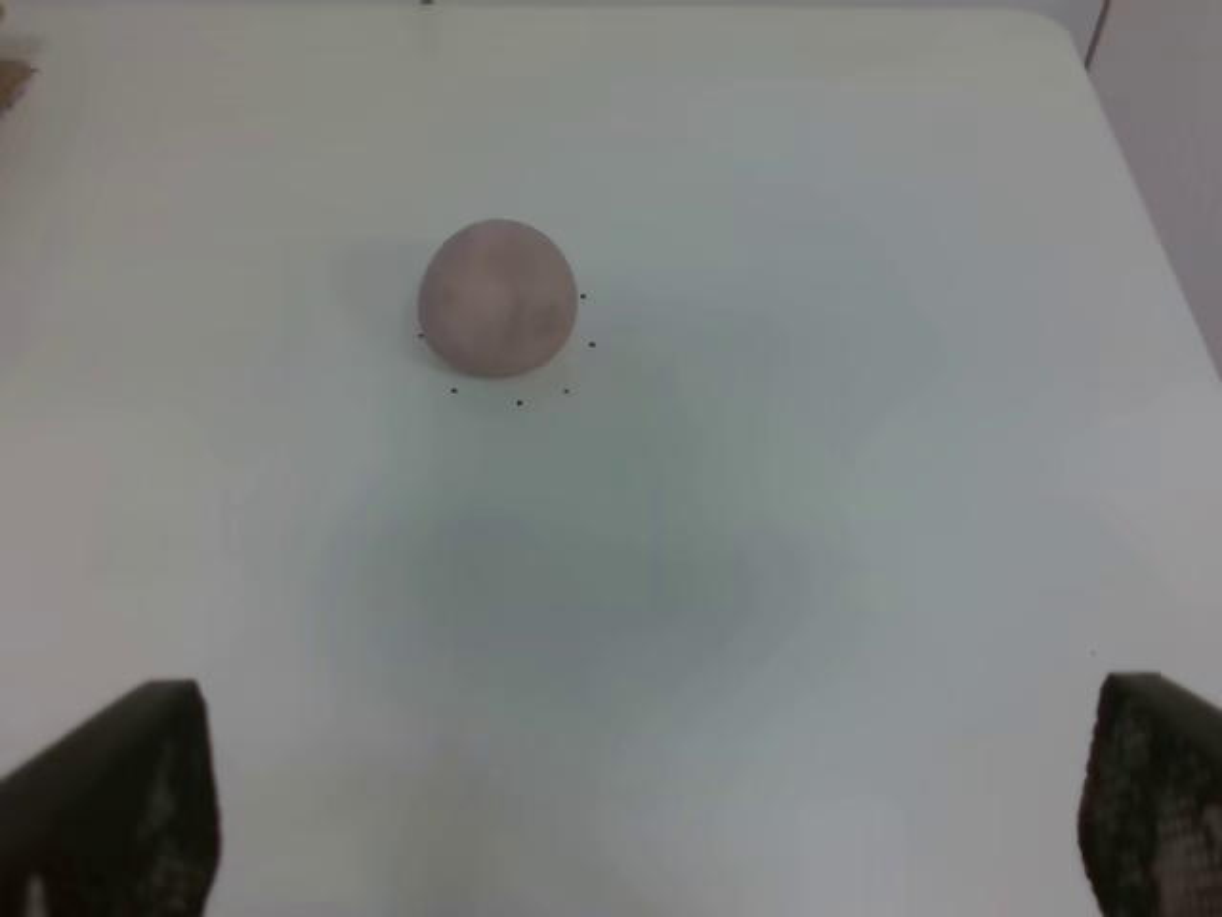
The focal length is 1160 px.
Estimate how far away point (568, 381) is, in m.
0.494
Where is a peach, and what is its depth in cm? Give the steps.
Location: (499, 291)
Edge pixels: (419, 298), (577, 298)
Size in pixels = 577 - 419 = 158 px
True size: about 6.5 cm
Distance = focal length * true size / size in pixels = 1160 * 6.5 / 158 = 47.7 cm
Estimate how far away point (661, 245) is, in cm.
55.3
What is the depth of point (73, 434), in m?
0.464
